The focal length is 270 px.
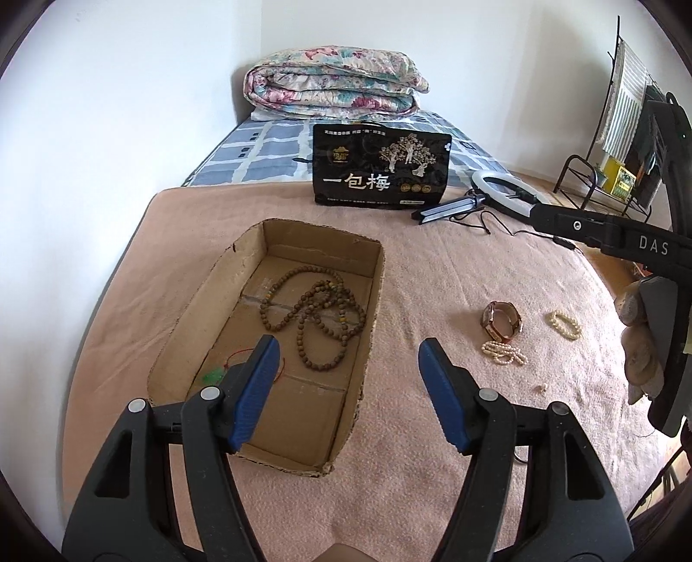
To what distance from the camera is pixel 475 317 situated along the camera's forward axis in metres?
0.320

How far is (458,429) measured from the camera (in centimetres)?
6.6

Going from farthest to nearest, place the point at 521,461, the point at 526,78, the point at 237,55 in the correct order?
1. the point at 526,78
2. the point at 237,55
3. the point at 521,461

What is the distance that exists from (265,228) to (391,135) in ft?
0.803

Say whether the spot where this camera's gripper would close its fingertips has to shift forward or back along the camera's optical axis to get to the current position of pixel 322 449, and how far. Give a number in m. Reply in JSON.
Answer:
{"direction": "forward", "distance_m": 0.070}

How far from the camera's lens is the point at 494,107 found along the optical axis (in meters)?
1.307

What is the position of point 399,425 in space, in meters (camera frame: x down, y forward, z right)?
(0.148, 0.225, 0.051)

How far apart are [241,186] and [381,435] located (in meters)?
0.491

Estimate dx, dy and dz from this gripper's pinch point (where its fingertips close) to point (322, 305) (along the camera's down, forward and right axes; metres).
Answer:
(0.003, 0.176, -0.028)

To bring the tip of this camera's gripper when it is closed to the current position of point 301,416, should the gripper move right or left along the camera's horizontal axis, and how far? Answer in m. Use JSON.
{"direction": "left", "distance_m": 0.042}

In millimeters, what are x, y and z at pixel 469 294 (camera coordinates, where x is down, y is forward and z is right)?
(31, 347, 172)

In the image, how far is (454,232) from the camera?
44.5cm

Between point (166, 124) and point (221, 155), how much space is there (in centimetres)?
24.3

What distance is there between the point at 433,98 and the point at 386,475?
1720 millimetres

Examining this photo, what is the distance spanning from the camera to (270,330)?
28.2 centimetres

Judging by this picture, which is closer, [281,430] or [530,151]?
[281,430]

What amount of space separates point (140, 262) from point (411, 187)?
475mm

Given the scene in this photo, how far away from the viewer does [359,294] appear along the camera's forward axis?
0.327m

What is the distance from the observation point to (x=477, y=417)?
2.58 inches

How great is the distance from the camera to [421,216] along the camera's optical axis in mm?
439

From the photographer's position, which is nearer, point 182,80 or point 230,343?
point 230,343

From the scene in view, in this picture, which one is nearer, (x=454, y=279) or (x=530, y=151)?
(x=454, y=279)

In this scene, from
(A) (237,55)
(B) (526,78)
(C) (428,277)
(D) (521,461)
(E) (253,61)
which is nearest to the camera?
(D) (521,461)

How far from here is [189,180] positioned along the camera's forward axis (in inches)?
22.05

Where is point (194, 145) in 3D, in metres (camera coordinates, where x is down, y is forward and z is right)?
(-0.355, 0.596, -0.426)

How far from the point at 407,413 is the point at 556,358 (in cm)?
23.6

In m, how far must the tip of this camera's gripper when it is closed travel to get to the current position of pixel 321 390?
0.138
